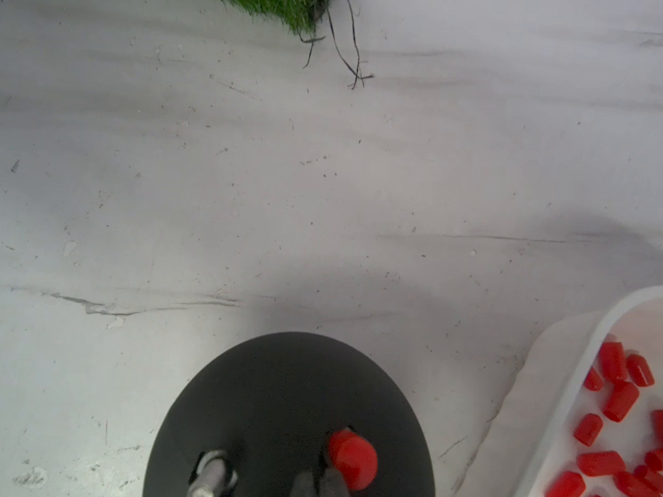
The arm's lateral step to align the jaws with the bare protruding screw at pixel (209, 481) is 2.9 centimetres left.
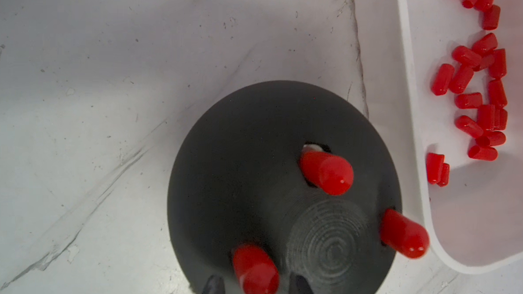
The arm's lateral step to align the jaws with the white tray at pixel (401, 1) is 7.8 centimetres right.
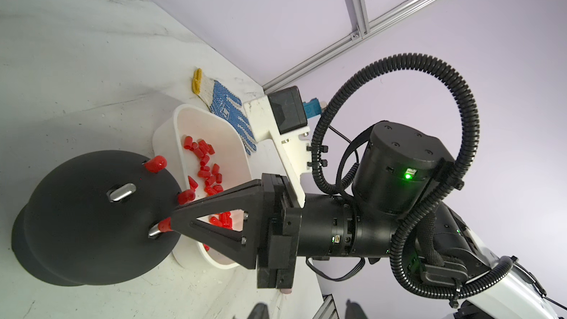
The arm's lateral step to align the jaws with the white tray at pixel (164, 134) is 21.3 centimetres left.
